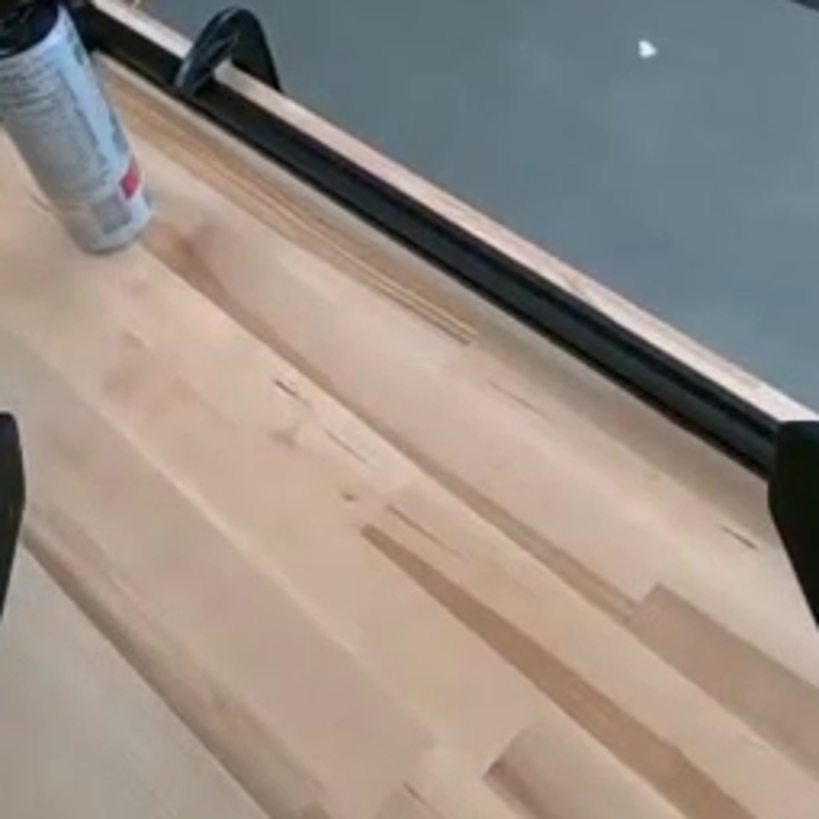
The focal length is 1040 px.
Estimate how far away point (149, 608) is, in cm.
49.0
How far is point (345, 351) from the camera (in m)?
0.558
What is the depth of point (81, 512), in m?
0.528
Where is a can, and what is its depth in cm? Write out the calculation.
Pixel: (17, 36)
Opposite edges: (17, 145), (103, 94)
Size in the image = sqrt((103 - 17)^2 + (145 - 94)^2) = 100 px
Actual size: about 5.4 cm
Depth = focal length * actual size / size in the image = 1040 * 5.4 / 100 = 56.2 cm
